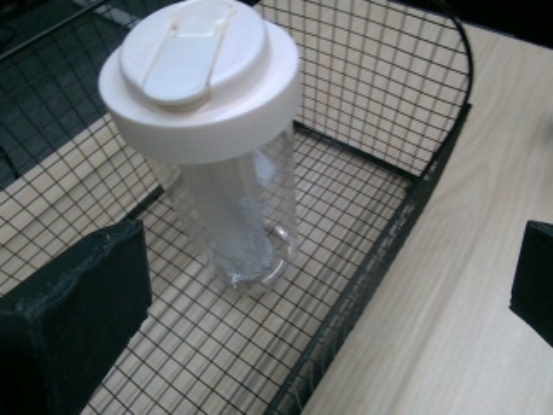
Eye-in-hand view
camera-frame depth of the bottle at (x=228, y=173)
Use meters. Around 0.165 m.
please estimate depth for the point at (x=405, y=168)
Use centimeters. Its depth is about 34.8 cm.
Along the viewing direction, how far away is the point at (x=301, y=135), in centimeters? Around 37.7 cm.
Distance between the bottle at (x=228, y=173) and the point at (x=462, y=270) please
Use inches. Around 8.5 in.
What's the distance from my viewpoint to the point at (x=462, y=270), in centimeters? I'd estimate 28.7 cm.
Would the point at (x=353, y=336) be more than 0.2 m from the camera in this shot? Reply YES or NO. YES
